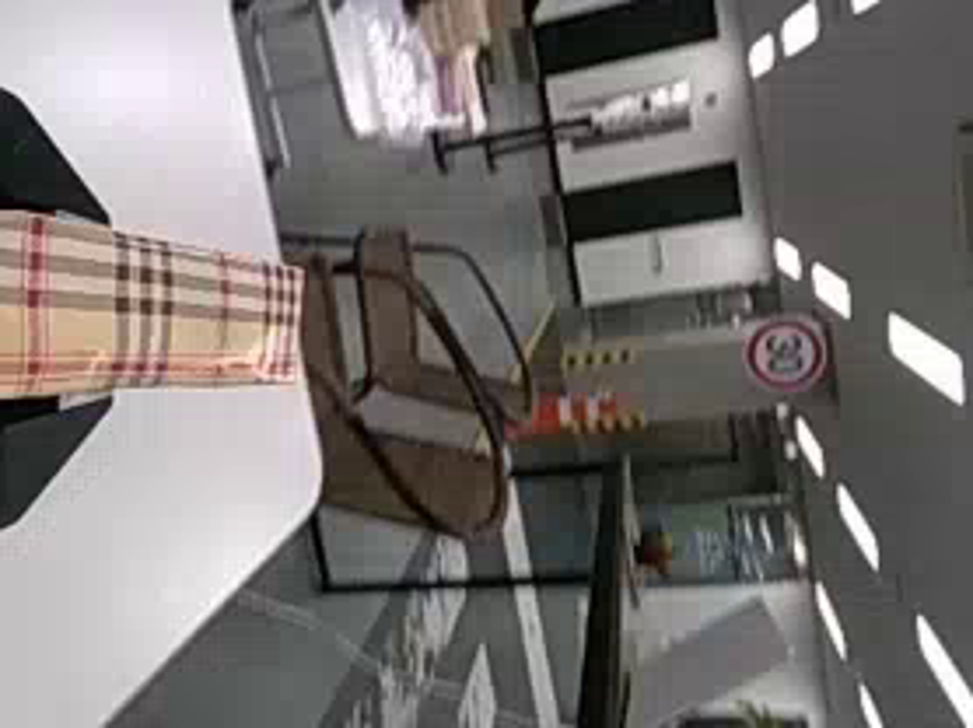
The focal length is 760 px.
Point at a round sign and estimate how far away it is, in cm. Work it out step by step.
Location: (785, 348)
Endpoints: (747, 355), (827, 355)
Size in pixels = 827 - 747 = 80 px
Actual size ≈ 44.9 cm
Depth = focal length × actual size / size in pixels = 760 × 44.9 / 80 = 426.6 cm
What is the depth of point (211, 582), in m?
0.451
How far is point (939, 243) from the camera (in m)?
4.241
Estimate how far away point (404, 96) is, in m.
1.341
